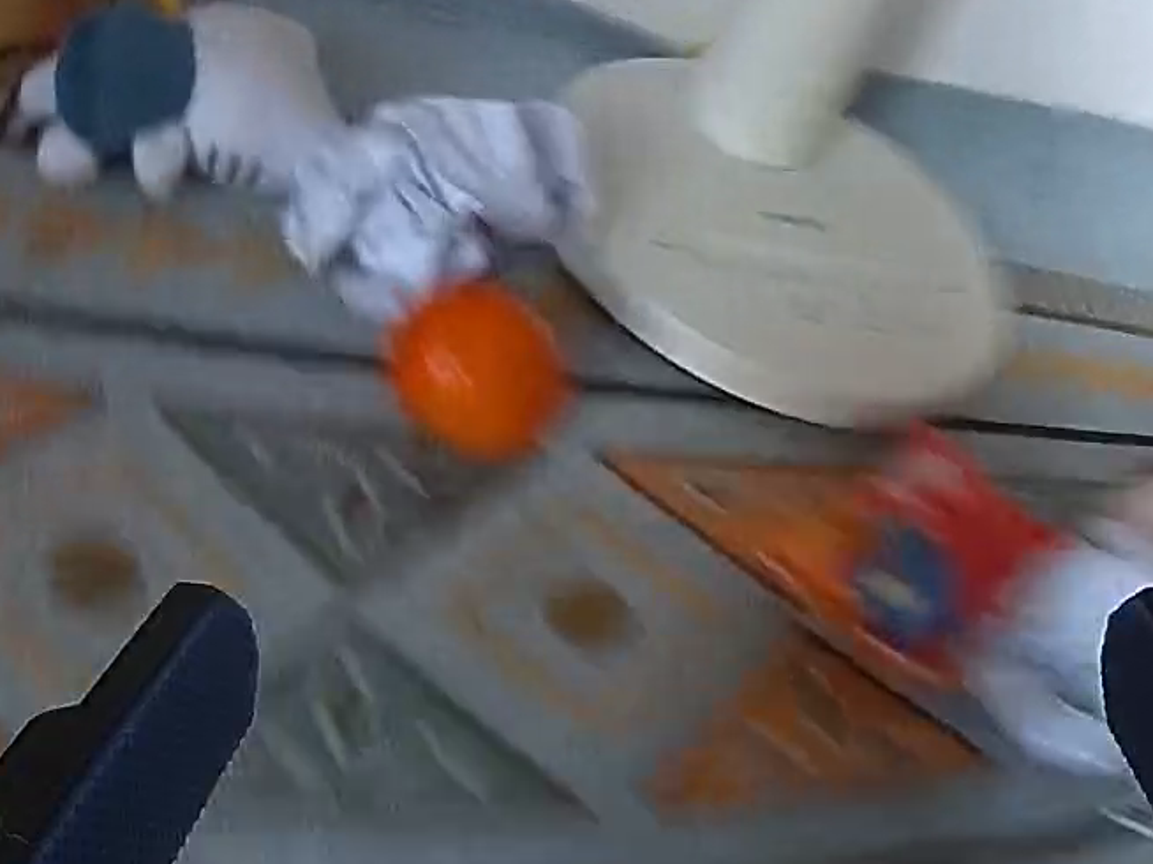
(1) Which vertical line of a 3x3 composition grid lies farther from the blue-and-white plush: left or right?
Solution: Right.
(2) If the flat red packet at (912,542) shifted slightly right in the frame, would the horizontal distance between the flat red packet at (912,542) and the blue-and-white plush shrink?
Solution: No.
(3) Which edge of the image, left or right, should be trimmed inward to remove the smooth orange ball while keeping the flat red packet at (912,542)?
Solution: Left.
